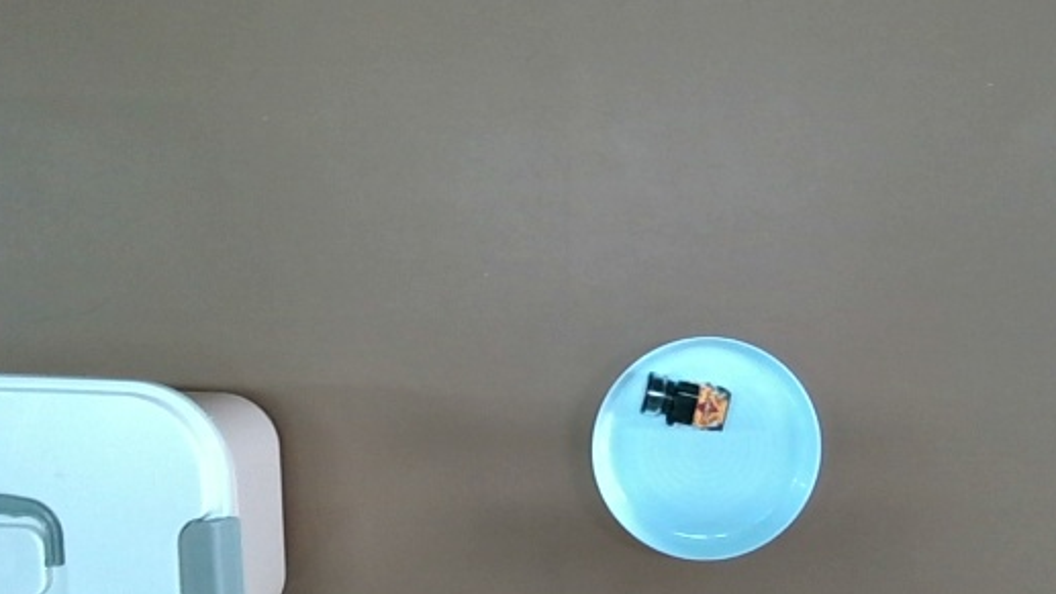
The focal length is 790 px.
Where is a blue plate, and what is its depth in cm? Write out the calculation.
Pixel: (717, 490)
Edge pixels: (593, 449), (820, 449)
Apparent span = 820 - 593 = 227 px
True span: about 18.5 cm
Depth = focal length * true span / apparent span = 790 * 18.5 / 227 = 64.4 cm
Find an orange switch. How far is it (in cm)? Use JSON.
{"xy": [691, 403], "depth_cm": 63.1}
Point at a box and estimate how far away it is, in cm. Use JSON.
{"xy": [94, 552], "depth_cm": 50.7}
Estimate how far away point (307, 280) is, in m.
0.640
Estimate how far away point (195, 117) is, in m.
0.623
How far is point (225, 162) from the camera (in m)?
0.627
